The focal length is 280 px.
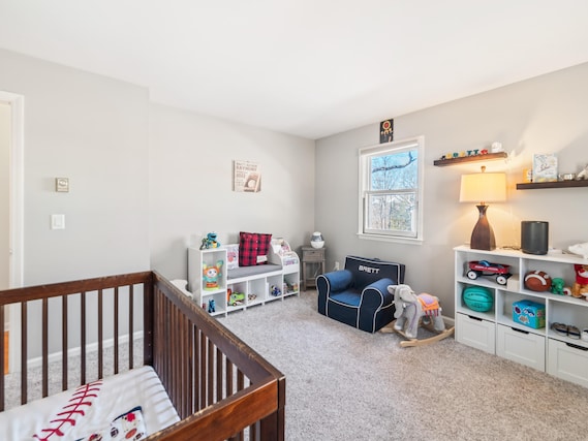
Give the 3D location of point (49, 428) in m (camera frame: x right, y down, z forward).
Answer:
(-0.98, 0.83, 1.16)

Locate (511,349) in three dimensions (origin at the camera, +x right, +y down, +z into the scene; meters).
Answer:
(1.77, 1.05, 2.18)

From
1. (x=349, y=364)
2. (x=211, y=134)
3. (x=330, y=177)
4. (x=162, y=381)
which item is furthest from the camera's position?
(x=330, y=177)

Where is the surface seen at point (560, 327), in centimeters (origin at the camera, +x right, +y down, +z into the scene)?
(203, 81, 202)

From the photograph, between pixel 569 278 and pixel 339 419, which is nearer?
pixel 339 419

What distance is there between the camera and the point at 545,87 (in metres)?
2.23

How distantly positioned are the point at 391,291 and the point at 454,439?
1.35 meters

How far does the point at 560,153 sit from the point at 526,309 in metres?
1.30

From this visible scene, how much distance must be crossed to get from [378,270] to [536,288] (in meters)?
1.42

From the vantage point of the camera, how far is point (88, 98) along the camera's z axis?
243 centimetres

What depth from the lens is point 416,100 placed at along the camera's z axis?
2.84 m

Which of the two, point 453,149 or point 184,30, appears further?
point 453,149

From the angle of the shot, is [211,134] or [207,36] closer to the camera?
[207,36]

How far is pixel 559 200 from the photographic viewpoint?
7.16ft

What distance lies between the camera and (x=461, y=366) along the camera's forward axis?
212cm

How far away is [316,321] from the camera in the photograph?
3006 millimetres

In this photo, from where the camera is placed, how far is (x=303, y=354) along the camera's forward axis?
234 cm

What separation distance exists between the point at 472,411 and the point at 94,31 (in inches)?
134

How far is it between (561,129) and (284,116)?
2654 mm

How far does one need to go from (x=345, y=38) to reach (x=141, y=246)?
247 centimetres

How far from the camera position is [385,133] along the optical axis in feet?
11.3

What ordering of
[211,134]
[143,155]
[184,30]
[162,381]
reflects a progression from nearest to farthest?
1. [162,381]
2. [184,30]
3. [143,155]
4. [211,134]

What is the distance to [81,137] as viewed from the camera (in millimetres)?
2402
